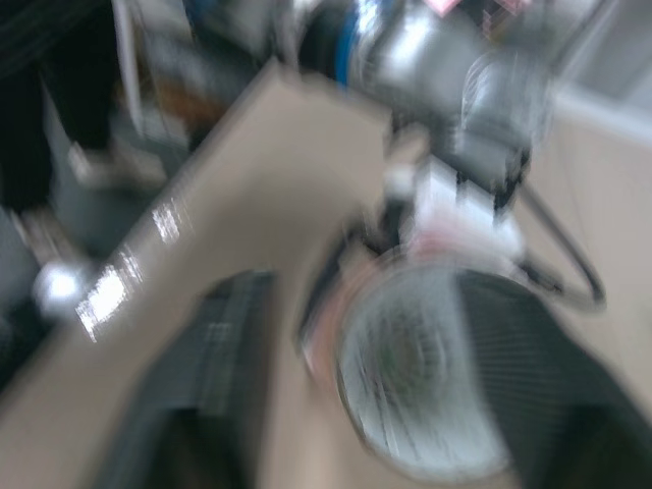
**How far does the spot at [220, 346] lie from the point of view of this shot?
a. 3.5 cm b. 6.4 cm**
b.

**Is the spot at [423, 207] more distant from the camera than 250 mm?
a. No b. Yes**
a.

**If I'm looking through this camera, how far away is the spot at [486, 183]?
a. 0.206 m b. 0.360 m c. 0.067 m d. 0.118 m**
a.

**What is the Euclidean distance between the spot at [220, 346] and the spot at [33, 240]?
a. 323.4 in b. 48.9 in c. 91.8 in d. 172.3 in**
b.

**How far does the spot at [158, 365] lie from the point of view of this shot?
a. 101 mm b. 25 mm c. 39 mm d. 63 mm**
d.

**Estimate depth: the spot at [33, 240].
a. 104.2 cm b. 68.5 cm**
a.

